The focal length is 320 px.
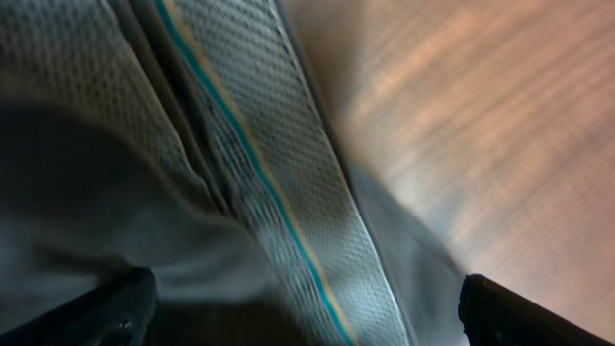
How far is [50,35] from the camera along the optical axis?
0.079 metres

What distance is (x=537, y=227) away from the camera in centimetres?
13.8

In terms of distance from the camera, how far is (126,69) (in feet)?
0.277

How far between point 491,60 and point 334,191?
67mm

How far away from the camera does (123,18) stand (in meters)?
0.080

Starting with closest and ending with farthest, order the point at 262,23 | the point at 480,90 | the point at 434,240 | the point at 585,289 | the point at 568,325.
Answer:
1. the point at 568,325
2. the point at 262,23
3. the point at 480,90
4. the point at 434,240
5. the point at 585,289

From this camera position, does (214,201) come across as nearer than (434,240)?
Yes

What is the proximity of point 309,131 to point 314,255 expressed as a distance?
0.047 m

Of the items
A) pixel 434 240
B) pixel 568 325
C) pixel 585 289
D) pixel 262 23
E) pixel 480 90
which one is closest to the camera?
pixel 568 325

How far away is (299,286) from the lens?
12.2cm

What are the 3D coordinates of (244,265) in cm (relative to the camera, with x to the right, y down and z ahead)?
(-2.2, 3.2, 11.3)

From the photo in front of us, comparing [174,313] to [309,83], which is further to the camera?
[174,313]

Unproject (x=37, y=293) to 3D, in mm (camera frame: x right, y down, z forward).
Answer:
(-86, 38, 102)

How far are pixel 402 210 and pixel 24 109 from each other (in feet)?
0.392

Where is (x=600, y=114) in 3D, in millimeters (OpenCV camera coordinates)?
(112, -22, 120)

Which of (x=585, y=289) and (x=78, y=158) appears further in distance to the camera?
(x=585, y=289)

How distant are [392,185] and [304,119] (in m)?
0.041

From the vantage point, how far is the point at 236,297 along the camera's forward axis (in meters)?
0.120

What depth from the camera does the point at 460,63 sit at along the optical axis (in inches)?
4.03

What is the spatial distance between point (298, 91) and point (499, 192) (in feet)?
0.297

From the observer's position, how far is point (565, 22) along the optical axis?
104 millimetres

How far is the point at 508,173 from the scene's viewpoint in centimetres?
12.3
